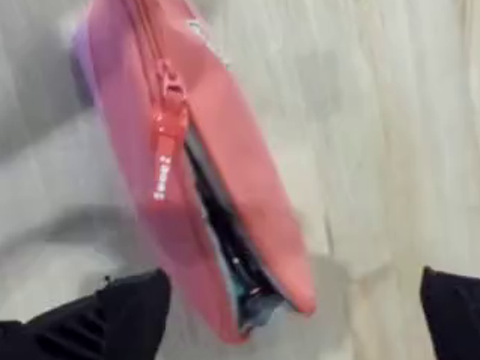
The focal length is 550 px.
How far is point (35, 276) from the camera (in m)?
0.355
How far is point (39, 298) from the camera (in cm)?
35.8
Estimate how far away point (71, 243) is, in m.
0.359
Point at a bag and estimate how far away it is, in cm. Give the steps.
Location: (214, 211)
Edge pixels: (126, 182), (259, 130)
Span in pixels = √((259 - 126)² + (182 - 130)²) = 143 px
True span ≈ 8.7 cm
Depth = focal length × true span / span in pixels = 550 × 8.7 / 143 = 33.5 cm
